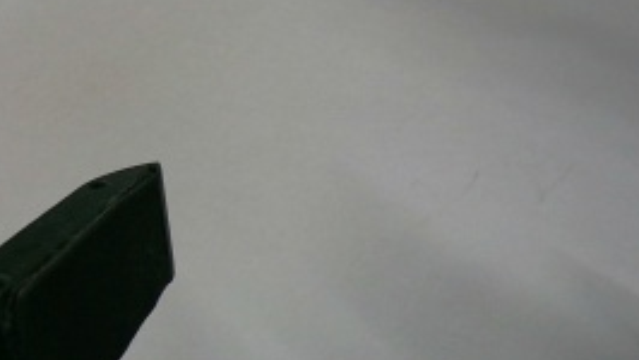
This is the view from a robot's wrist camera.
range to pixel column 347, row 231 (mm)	147
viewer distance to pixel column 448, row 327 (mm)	124
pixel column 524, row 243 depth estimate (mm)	129
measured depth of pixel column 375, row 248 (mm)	142
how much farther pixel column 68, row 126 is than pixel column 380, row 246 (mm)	72
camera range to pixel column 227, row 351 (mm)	139
